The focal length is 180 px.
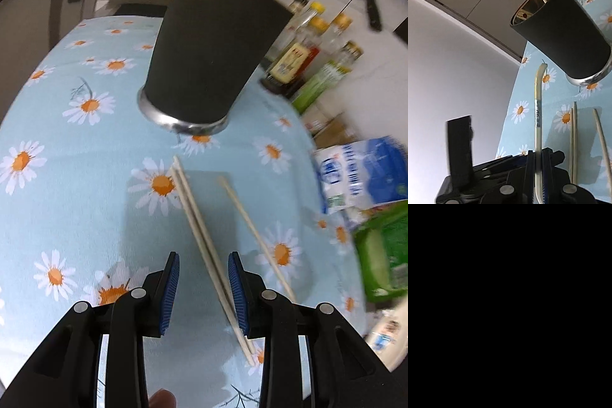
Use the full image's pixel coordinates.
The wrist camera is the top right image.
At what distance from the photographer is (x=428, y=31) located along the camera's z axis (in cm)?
143.5

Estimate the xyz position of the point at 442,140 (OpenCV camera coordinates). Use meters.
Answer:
(-0.574, 0.312, 1.385)

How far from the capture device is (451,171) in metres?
0.177

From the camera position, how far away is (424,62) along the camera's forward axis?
1386 mm

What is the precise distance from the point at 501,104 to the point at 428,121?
767 millimetres

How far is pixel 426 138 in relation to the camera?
129.4 cm

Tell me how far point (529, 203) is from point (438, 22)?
180.3 centimetres

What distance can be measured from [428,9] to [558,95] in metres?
1.707

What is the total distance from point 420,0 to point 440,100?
3.410ft

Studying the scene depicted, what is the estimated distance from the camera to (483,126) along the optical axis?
1.649 m

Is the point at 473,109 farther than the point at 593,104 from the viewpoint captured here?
Yes

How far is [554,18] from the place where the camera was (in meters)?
0.211

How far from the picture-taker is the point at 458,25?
1.627 metres

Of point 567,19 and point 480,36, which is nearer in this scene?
point 567,19

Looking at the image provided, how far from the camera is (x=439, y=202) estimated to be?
16.3cm

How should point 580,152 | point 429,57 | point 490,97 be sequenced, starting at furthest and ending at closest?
point 490,97, point 429,57, point 580,152

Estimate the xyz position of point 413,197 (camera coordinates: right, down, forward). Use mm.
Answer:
(-806, 725, 1093)
